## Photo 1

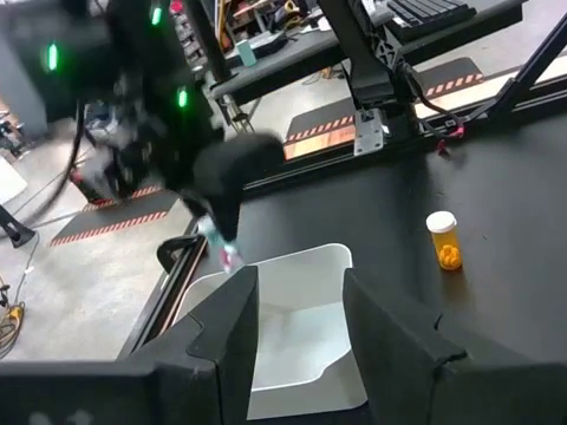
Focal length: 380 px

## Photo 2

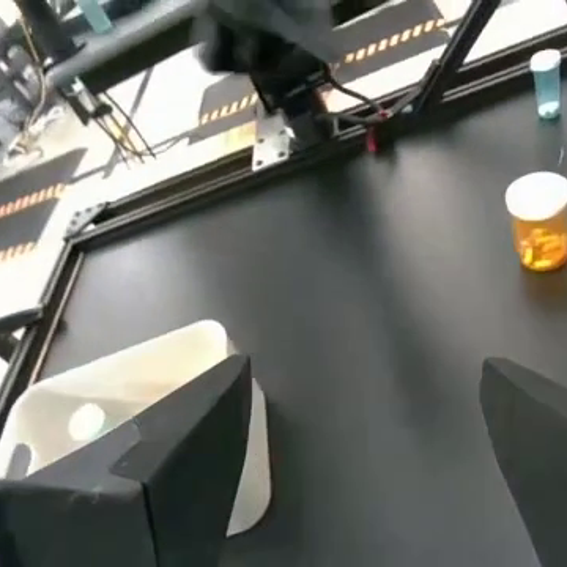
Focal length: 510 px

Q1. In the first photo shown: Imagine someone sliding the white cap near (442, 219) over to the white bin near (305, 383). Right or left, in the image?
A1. Left.

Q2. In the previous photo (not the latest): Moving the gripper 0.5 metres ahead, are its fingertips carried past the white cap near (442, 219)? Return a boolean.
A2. True

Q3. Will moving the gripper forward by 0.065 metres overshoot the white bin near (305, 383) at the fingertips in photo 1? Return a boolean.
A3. False

